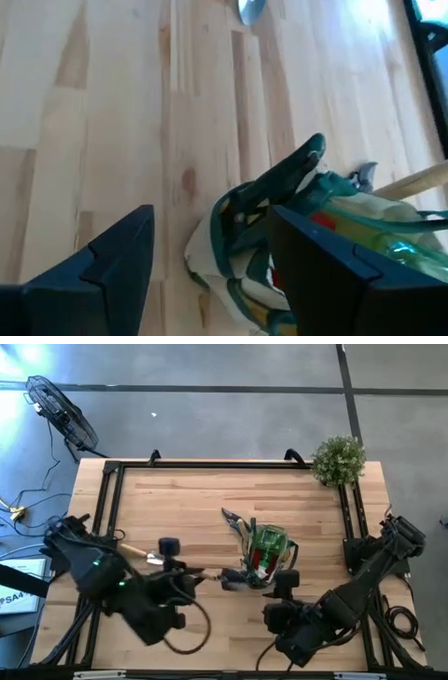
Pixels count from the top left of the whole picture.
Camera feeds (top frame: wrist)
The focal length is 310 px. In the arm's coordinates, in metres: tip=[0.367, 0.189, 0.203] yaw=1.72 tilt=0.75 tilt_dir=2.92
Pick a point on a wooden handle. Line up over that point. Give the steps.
Wooden handle: at (431, 174)
Where the gripper would land: (125, 250)
Offset right in the image ≈ 0.236 m
Offset up in the image ≈ 0.060 m
Image right, in the arm's axes = (cos(yaw), sin(yaw)) = (cos(1.72), sin(1.72)) = (-0.149, 0.989)
Image up, in the arm's axes = (-sin(yaw), cos(yaw)) = (-0.989, -0.149)
Move = offset right × image right + offset up × image up = 0.236 × (-0.149, 0.989) + 0.060 × (-0.989, -0.149) = (-0.095, 0.224) m
Target = tip + move = (0.367, 0.189) + (-0.095, 0.224) = (0.272, 0.413) m
Length of the move = √((-0.095)² + 0.224²) = 0.243 m
Lined up before the move (within 0.02 m)? 0.243 ≥ 0.02, so no
